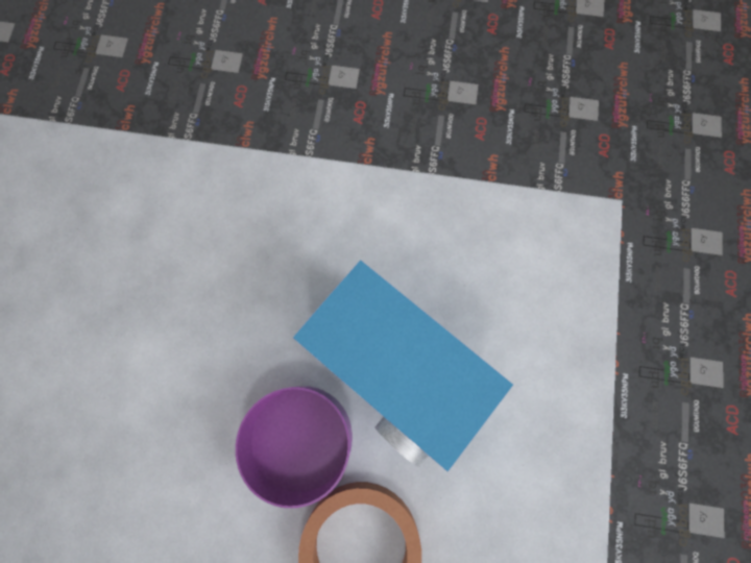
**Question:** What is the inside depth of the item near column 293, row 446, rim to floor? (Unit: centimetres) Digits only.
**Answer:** 4

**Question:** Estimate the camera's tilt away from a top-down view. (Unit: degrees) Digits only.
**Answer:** 12

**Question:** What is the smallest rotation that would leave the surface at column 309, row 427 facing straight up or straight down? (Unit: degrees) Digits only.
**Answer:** 0

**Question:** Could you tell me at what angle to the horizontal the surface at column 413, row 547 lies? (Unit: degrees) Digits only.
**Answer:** 0

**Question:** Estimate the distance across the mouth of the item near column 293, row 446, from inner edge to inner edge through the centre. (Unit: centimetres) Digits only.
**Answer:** 9

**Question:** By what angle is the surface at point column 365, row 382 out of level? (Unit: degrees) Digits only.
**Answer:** 0

